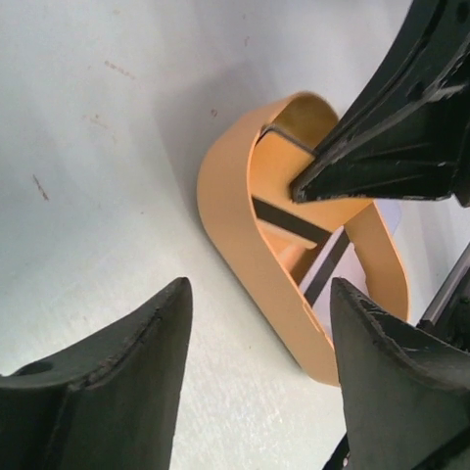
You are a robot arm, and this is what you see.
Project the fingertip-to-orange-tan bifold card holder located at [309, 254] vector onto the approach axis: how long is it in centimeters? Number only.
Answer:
9.1
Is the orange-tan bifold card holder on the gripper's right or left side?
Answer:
right
